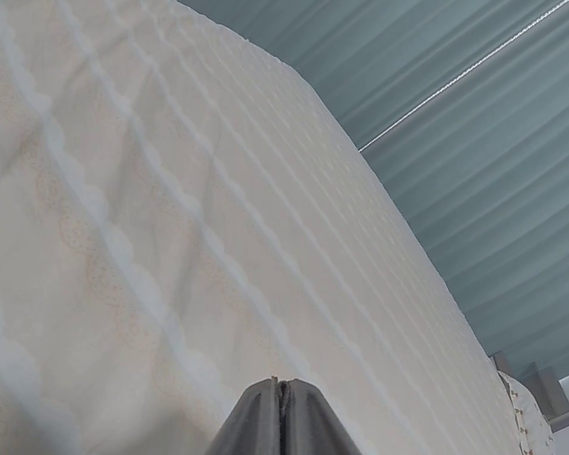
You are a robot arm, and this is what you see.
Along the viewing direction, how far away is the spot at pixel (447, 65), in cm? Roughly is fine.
Maybe 118 cm.
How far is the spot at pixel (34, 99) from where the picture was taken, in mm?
It's about 159 mm away.
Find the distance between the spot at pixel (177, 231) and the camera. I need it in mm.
Somewhere near 206 mm.
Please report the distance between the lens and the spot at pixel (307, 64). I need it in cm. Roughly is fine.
About 141 cm.
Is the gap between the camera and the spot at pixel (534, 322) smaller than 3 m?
Yes.
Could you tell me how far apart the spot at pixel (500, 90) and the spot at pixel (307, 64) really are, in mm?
Somewhere around 899 mm.
